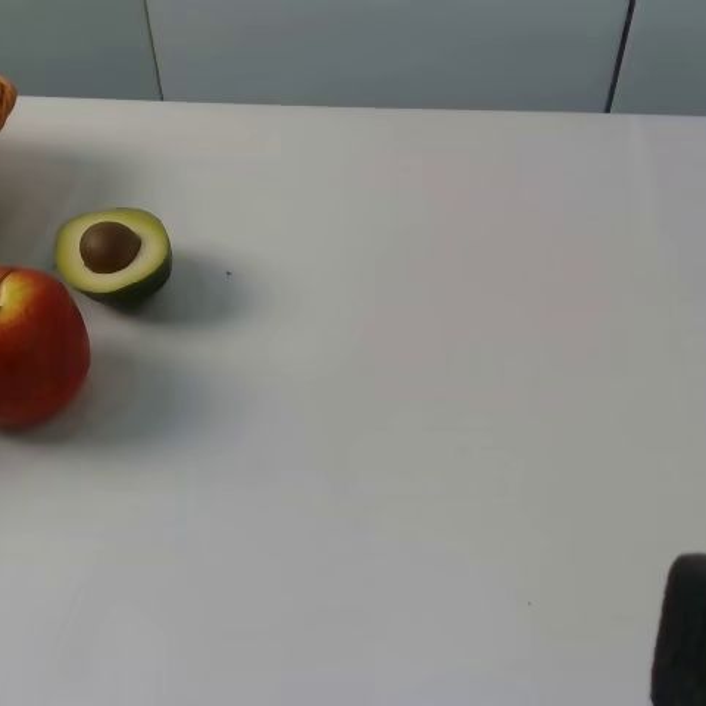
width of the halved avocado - 0.069 meters
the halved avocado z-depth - 0.498 meters
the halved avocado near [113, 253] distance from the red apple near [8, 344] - 0.096 meters
